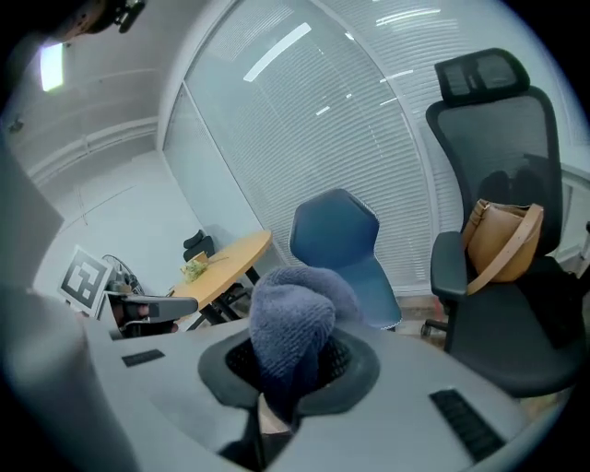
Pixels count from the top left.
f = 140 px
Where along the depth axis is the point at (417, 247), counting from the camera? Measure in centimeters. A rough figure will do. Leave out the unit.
59
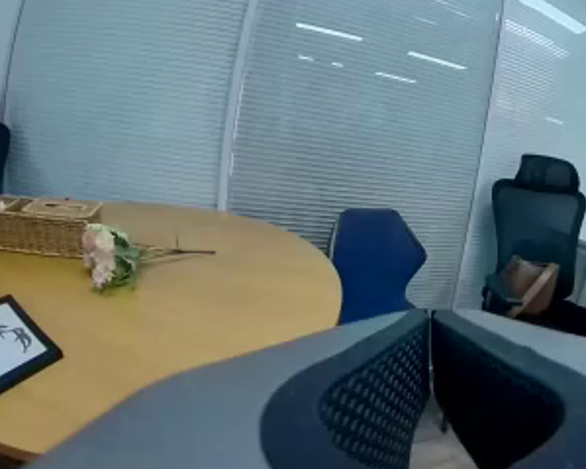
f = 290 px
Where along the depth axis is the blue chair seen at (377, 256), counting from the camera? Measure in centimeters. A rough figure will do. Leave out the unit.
110
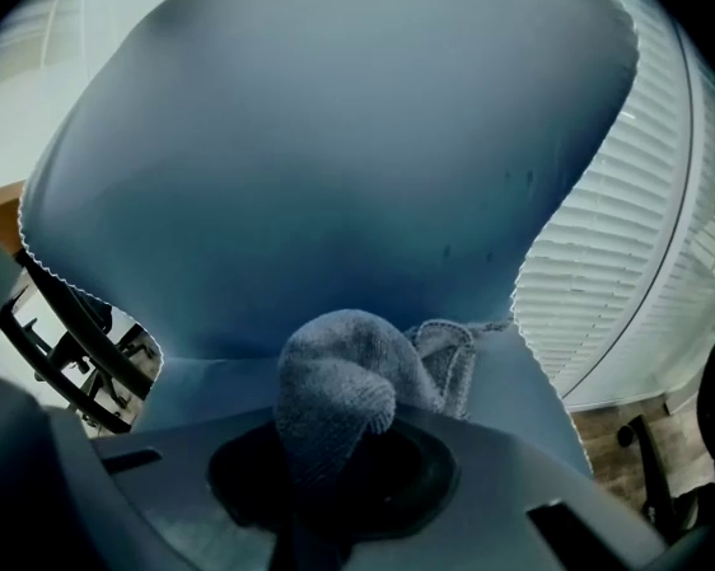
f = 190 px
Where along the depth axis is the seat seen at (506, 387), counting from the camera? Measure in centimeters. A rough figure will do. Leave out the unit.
9
